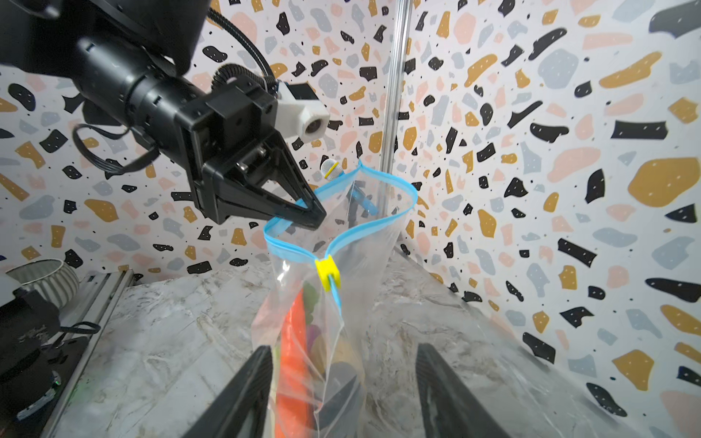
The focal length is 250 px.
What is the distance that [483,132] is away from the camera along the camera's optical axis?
0.543 metres

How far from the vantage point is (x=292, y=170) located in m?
0.201

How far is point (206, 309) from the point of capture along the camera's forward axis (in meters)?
0.511

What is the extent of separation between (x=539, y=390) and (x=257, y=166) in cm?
53.6

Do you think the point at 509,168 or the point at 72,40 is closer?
the point at 72,40

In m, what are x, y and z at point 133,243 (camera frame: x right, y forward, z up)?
(-0.516, 0.597, -0.062)

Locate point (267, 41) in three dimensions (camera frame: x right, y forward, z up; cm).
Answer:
(-19.1, 59.9, 40.1)

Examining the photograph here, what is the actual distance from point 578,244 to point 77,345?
85.3 cm

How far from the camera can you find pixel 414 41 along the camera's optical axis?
68.9 centimetres

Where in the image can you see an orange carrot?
[296,341]

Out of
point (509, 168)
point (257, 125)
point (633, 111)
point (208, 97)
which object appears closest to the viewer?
point (208, 97)

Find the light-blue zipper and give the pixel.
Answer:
(400, 183)

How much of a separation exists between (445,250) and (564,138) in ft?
1.120

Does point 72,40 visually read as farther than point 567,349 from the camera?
No

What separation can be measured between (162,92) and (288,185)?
0.342 feet

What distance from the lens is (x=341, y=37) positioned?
665mm

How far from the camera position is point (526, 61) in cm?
45.8

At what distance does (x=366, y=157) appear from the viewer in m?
0.809

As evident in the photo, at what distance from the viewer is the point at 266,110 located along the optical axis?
0.591ft
